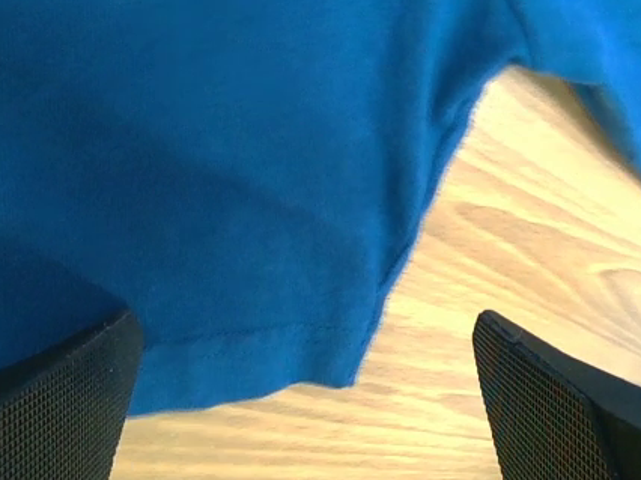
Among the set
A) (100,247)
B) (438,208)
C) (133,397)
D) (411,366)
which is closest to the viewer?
(100,247)

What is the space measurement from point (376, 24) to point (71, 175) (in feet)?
0.258

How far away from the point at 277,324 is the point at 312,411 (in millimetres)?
46

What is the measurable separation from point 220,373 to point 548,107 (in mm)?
130

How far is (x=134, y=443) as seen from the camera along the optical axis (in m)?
0.172

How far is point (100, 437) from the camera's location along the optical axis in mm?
125

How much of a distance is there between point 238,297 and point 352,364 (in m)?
0.053

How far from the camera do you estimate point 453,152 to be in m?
0.174

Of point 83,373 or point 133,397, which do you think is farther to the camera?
point 133,397

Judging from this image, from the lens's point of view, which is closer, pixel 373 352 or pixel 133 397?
pixel 133 397

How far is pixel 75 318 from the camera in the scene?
0.473 ft

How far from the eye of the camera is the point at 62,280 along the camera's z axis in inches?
5.45

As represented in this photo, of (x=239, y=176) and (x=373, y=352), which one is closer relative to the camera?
(x=239, y=176)

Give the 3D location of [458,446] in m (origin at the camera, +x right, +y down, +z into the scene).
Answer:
(0.061, 0.092, 0.259)

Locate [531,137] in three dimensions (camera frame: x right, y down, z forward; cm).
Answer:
(6.8, -3.3, 18.8)

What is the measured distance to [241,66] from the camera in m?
0.132

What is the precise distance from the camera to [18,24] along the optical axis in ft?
0.360

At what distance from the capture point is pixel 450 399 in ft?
0.782

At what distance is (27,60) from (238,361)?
0.098 metres

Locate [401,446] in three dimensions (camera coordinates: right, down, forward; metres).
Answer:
(0.033, 0.084, 0.238)

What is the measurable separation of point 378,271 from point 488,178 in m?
0.046

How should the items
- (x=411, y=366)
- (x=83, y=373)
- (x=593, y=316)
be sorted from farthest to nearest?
(x=593, y=316)
(x=411, y=366)
(x=83, y=373)

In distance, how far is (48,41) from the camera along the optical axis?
0.113 m
